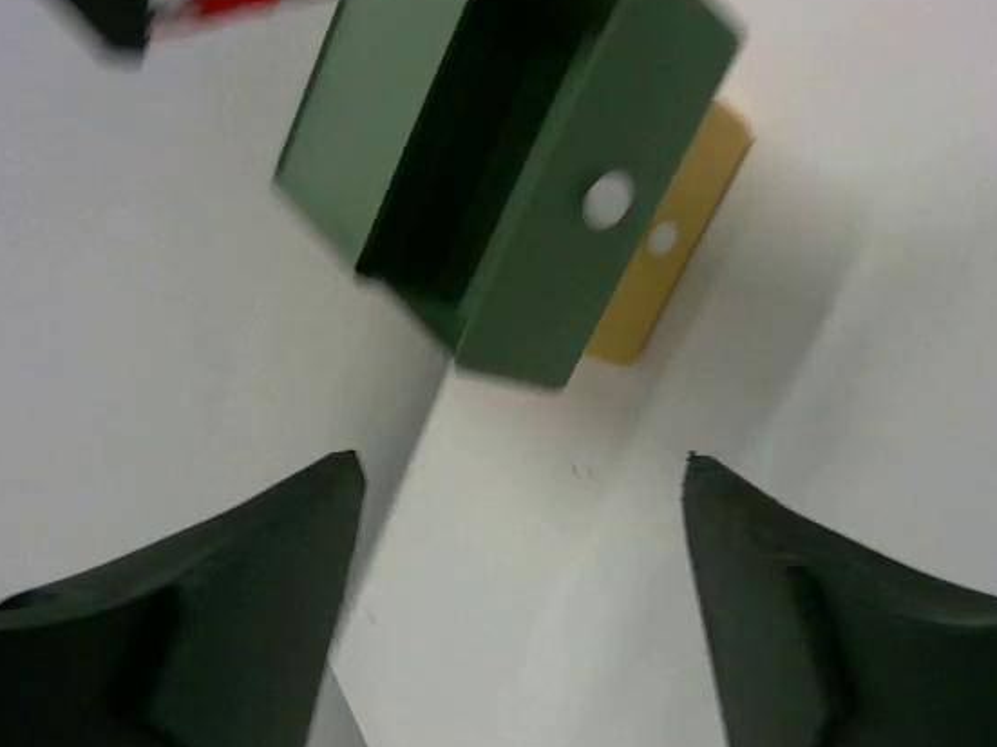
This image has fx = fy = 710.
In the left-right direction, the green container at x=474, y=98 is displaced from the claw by 0.030 metres to the left.
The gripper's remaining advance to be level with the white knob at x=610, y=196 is 0.172 metres.
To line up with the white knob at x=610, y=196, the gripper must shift right.
